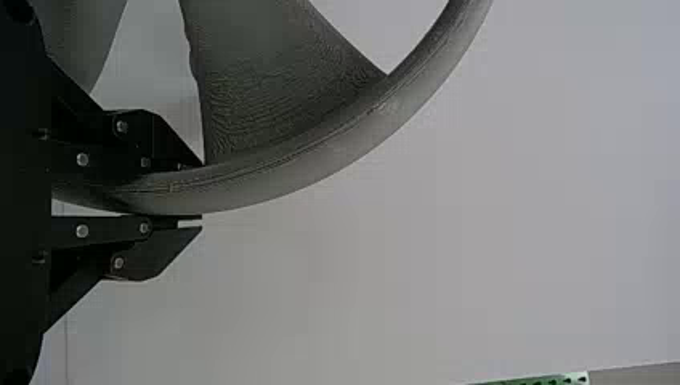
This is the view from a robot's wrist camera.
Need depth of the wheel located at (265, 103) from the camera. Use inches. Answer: 5 inches.
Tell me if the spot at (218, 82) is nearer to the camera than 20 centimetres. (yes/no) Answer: Yes.
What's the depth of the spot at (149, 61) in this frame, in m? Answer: 0.34 metres.
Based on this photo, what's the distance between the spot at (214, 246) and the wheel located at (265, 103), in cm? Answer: 23 centimetres.
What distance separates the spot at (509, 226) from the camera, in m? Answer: 0.32 metres.
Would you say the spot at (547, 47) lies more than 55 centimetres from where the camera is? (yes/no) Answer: No.
